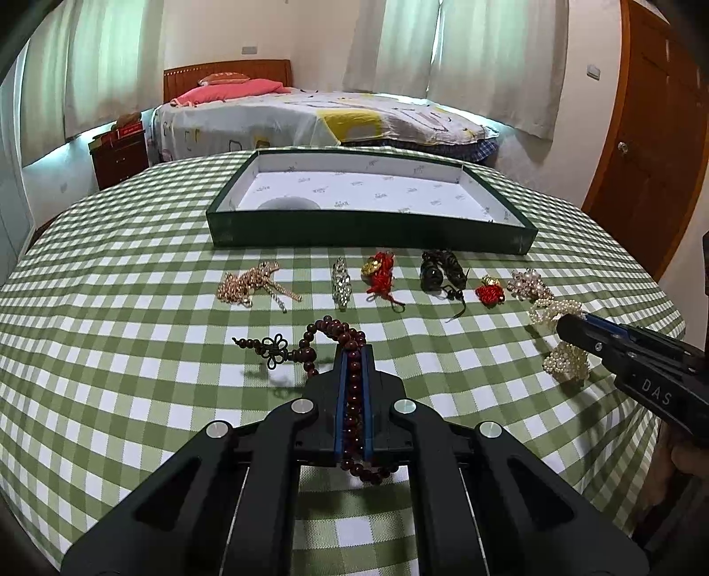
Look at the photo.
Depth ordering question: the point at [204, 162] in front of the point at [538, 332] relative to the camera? No
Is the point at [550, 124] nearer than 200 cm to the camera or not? Yes
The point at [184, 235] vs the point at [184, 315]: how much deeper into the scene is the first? 7.0 cm
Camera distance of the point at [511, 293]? 21.0 cm
